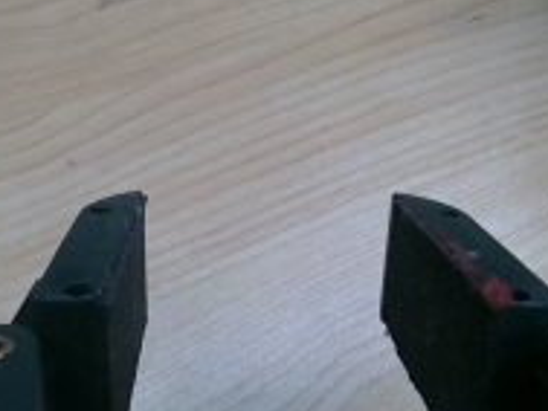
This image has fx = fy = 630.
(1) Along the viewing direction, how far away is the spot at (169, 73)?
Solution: 206 millimeters
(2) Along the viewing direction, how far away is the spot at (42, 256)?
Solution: 153 millimeters
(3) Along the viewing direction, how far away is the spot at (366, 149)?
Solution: 187 millimeters
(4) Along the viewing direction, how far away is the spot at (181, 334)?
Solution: 142 millimeters
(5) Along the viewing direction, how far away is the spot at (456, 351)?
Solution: 81 millimeters
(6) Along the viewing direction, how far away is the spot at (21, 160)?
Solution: 175 millimeters
